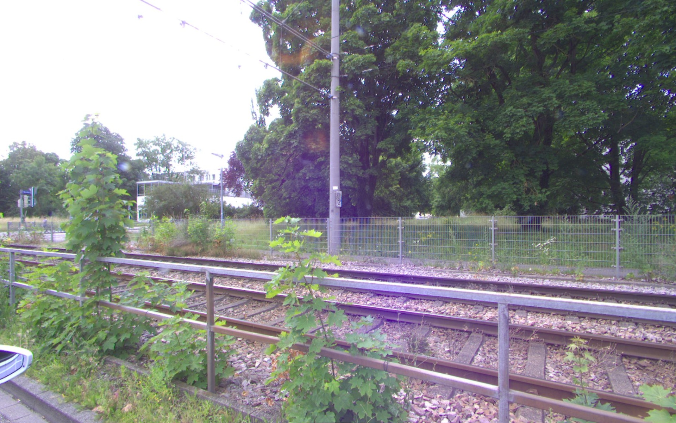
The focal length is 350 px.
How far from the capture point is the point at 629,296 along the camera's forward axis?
5.99m

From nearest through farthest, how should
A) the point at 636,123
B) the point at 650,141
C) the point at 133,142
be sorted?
the point at 650,141, the point at 636,123, the point at 133,142

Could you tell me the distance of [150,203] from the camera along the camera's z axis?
2621 cm

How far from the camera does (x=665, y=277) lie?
7285 mm

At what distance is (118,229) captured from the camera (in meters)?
3.59

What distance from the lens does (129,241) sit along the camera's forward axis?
364cm

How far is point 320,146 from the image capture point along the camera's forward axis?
589 inches

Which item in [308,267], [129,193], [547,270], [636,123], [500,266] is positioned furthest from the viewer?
[636,123]

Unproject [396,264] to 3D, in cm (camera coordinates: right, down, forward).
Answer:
(176, 134, 1040)

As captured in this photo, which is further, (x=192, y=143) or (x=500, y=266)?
(x=192, y=143)

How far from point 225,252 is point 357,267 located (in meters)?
5.82

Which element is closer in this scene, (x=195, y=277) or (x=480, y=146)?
(x=195, y=277)

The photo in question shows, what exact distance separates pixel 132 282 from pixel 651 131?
17.5 m

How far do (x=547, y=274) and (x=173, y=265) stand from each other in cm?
1098

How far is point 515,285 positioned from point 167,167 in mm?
83308

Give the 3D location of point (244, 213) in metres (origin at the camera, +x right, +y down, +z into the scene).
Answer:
(-9.01, -0.45, 33.30)

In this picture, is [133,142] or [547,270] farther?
[133,142]

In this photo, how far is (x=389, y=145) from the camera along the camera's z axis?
50.2ft

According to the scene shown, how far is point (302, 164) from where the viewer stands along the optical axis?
17.5 m

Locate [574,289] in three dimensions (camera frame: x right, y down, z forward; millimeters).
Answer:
(4340, 1274, 6367)

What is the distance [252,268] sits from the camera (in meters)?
10.5

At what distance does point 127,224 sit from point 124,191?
338 mm

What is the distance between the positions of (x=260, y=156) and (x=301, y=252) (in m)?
5.56
